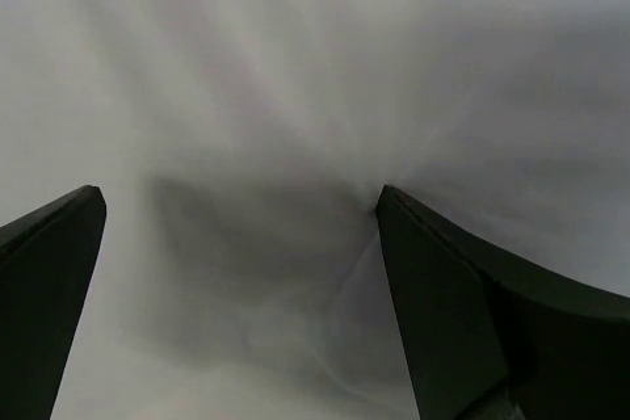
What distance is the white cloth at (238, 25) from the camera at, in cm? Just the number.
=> 15.0
